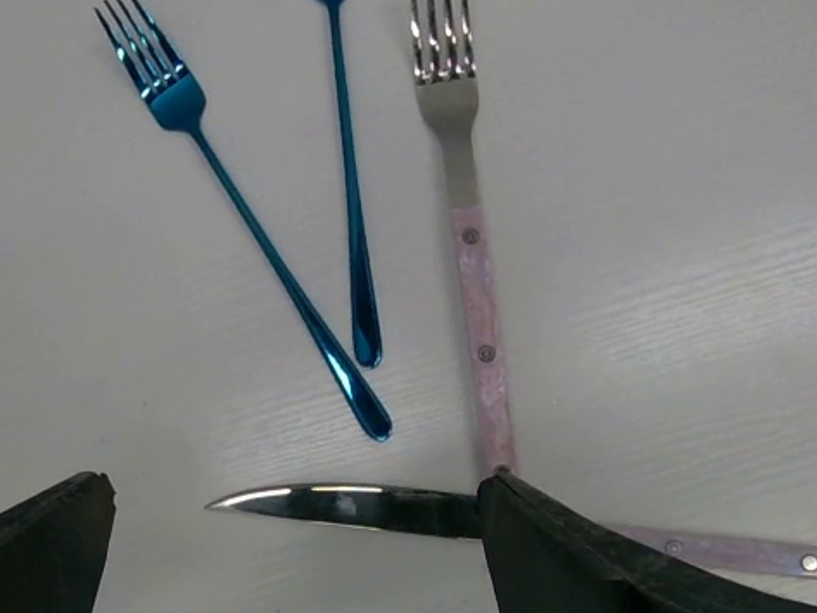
I'm trying to figure out the layout here. Is the blue fork at (170, 90) on the left or the right of the pink handle at (470, 235) in the photo? left
Would the fingertips overshoot the pink handle at (470, 235) if the gripper advanced 68 mm? Reply YES or NO. NO
Using the pink handle at (470, 235) as the origin, is the blue fork at (170, 90) up or down along the image's vertical axis? up
